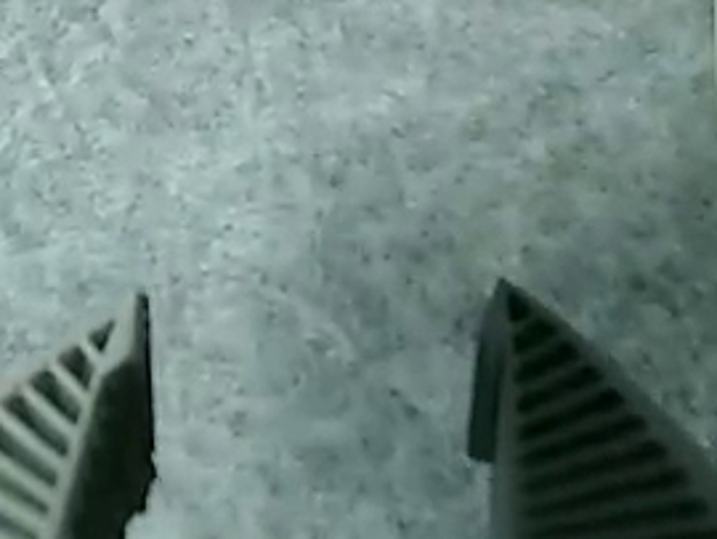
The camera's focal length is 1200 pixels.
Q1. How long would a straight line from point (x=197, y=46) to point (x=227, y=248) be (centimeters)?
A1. I get 3.3 centimeters.

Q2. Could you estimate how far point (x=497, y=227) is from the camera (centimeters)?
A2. Point (x=497, y=227) sits about 16.6 centimeters away.

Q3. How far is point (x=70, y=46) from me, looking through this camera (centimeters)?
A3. Looks like 18.6 centimeters.

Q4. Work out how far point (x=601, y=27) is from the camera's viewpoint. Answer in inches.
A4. 6.7 inches, roughly.

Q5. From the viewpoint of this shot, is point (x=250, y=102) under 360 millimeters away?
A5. Yes.

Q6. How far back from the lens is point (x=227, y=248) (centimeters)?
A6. 17.4 centimeters or so.

